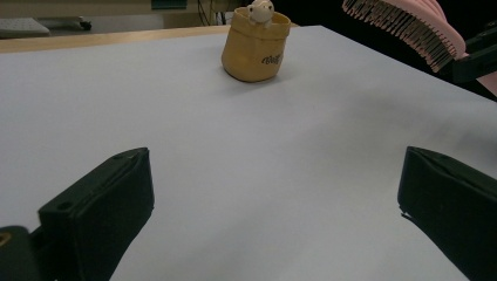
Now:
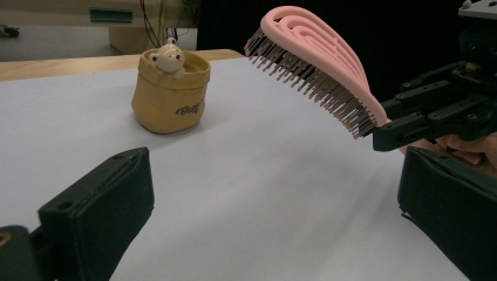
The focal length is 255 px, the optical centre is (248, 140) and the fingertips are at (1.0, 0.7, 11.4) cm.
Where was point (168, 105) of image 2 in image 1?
[256, 54]
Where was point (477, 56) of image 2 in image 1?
out of view
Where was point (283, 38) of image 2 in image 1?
out of view
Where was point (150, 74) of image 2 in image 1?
[243, 26]
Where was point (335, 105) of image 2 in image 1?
[419, 42]
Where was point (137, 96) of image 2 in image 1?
[228, 49]
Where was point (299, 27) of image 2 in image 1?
out of view
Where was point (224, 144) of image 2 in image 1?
[301, 92]
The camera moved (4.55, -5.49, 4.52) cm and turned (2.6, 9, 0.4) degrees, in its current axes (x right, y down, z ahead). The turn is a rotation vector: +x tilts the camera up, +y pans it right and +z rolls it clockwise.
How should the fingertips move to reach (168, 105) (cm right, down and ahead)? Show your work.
Match in image 1: (256, 54)
Lens distortion: small
Corrected for the turn = (256, 54) rotated by (-2.6, -9, -0.4) degrees = (215, 66)
Shift in x = 215 − 168 = 47 px
Pixels from centre = 215 − 248 = -33 px
Depth = (focal length × move right − pixels from centre × move ahead) ÷ shift = (255 × 4.55 − (-33) × 4.52) ÷ 47 = (1160.25 − (-149.16)) ÷ 47 = 1309.41 ÷ 47 = 27.9 cm
Right of the camera = (x − centre x) × depth ÷ focal length = (168 − 248) × 27.9 ÷ 255 = -8.8 cm
Down from the camera = (y − centre y) × depth ÷ focal length = (105 − 140) × 27.9 ÷ 255 = -3.8 cm
Offset = (right, down, depth) − fingertips = (-8.8, -3.8, 27.9) − (1.0, 0.7, 11.4) = (-9.8, -4.5, 16.5) cm
Between the fingers? no
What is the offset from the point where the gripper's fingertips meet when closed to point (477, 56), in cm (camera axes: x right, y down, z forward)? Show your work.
Match in image 1: out of view, so can't triangulate
Depth ≈ 21.2 cm
Right of the camera ≈ 19.2 cm
Down from the camera ≈ -7.1 cm
Offset = (right, down, depth) − fingertips = (19.2, -7.1, 21.2) − (1.0, 0.7, 11.4) = (18.2, -7.8, 9.8) cm
Between the fingers? no
